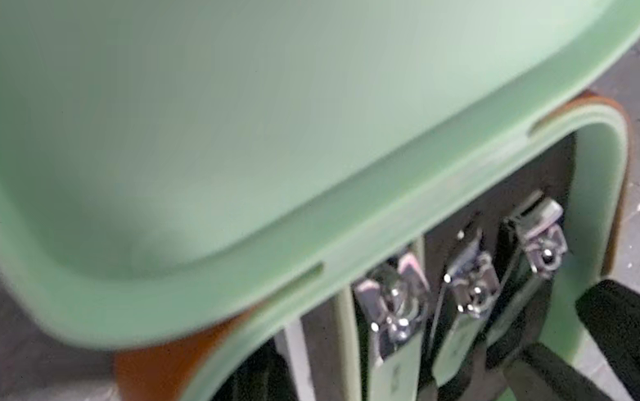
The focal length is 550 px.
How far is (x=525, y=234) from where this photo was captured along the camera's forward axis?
0.411 ft

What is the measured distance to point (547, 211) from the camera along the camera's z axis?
127mm

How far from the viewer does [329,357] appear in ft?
0.355

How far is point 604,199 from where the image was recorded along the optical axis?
130 mm

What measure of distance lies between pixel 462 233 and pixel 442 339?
0.094 feet

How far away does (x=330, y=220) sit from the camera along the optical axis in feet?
0.269

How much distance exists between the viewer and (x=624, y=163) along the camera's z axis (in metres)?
0.121

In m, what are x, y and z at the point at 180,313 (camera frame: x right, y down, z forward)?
(-0.019, 0.013, 0.075)

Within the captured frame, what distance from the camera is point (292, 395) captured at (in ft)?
0.297

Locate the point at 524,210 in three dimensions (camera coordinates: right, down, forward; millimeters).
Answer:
(41, 1, 123)

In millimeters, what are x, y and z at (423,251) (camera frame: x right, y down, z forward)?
(18, 8, 108)

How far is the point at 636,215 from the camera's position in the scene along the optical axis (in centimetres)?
20.4

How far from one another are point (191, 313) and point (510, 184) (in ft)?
0.219

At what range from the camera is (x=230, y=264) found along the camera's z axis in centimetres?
7.8

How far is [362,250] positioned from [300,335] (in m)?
0.020
